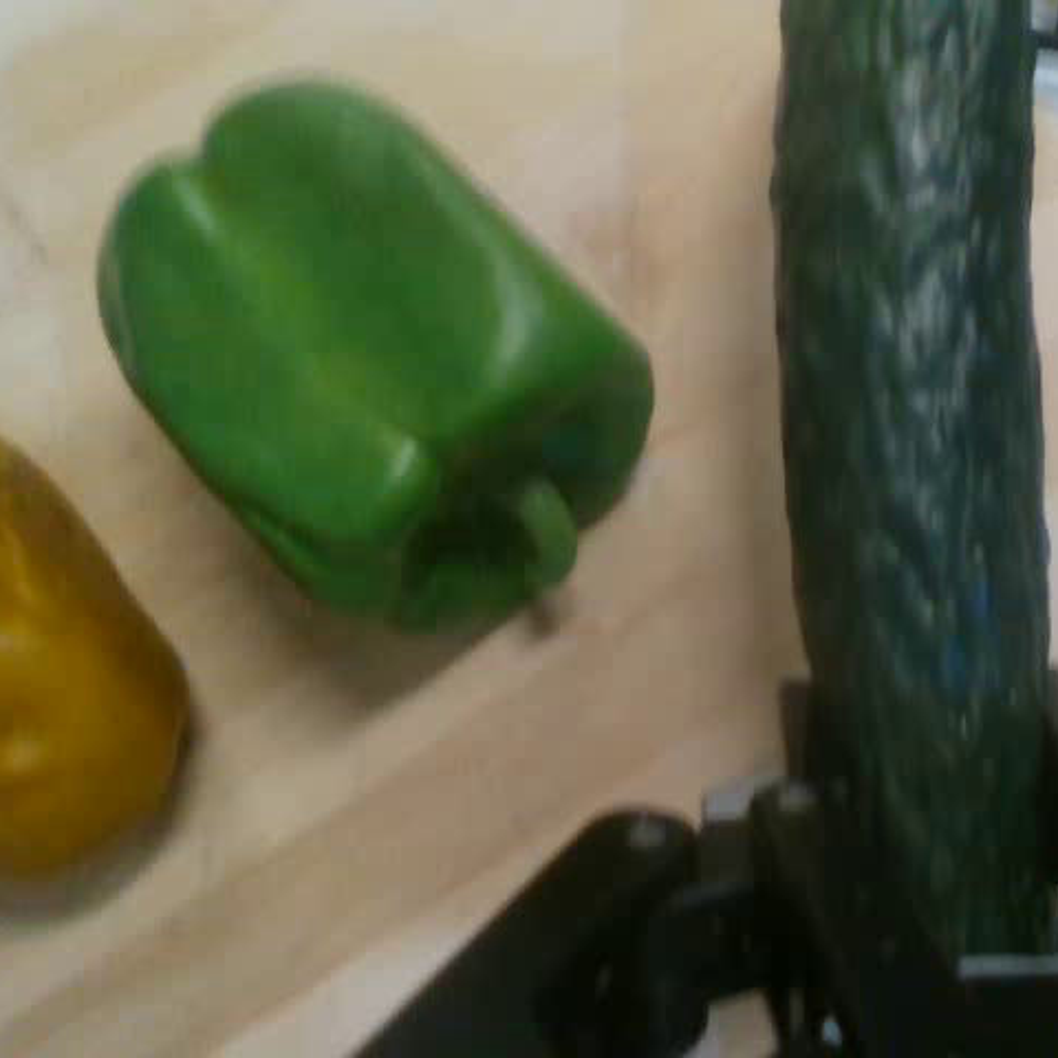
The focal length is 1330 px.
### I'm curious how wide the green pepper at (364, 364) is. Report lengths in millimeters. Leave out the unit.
57

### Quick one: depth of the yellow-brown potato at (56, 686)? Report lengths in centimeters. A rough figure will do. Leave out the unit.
21

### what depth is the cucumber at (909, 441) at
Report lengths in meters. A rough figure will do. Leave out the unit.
0.16

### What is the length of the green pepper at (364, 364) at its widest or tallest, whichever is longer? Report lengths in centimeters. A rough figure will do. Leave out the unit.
9

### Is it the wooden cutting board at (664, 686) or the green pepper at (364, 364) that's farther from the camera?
wooden cutting board

